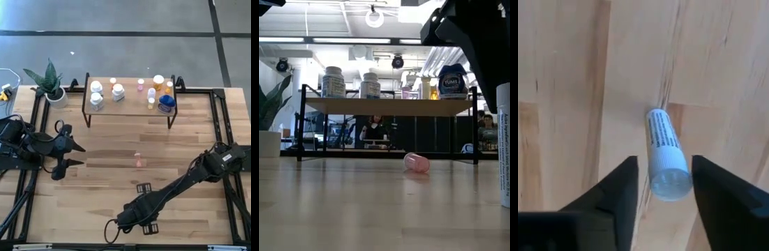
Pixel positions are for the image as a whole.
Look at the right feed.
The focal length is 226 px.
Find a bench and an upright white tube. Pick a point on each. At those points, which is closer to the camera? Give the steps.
Bench: at (754, 70), depth ≈ 15.0 cm
Upright white tube: at (665, 153), depth ≈ 10.3 cm
Compare the depths: 10.3 < 15.0
Answer: upright white tube
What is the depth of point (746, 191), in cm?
6.9
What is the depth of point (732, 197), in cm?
6.6
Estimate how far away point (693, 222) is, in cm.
20.6
